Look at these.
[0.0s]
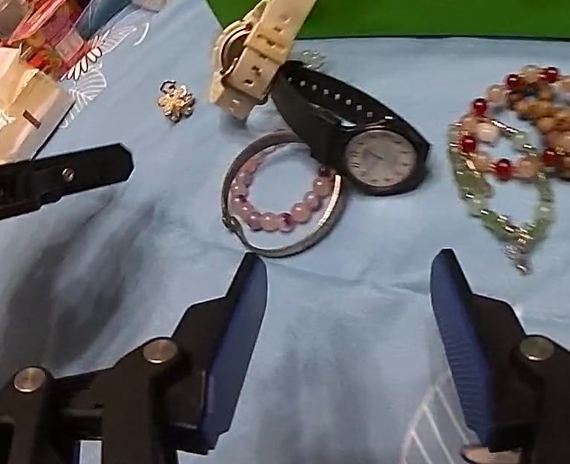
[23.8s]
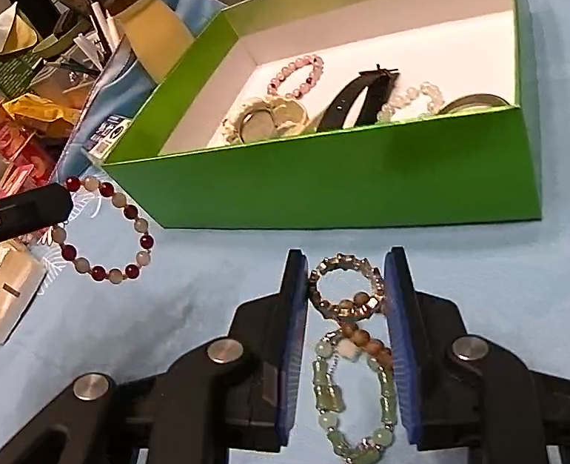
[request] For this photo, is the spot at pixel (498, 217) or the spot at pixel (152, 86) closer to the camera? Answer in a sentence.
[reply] Measured from the camera, the closer of the spot at pixel (498, 217) and the spot at pixel (152, 86) is the spot at pixel (498, 217).
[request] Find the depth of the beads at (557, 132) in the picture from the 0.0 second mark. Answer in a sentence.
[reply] Relative to the camera, the beads at (557, 132) in the picture from the 0.0 second mark sits at a depth of 0.154 meters.
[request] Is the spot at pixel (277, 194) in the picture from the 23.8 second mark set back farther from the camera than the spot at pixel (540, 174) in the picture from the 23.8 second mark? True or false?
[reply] true
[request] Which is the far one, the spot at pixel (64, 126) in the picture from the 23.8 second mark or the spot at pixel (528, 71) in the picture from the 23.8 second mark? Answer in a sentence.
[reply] Of the spot at pixel (64, 126) in the picture from the 23.8 second mark and the spot at pixel (528, 71) in the picture from the 23.8 second mark, the more distant from the viewpoint is the spot at pixel (64, 126) in the picture from the 23.8 second mark.
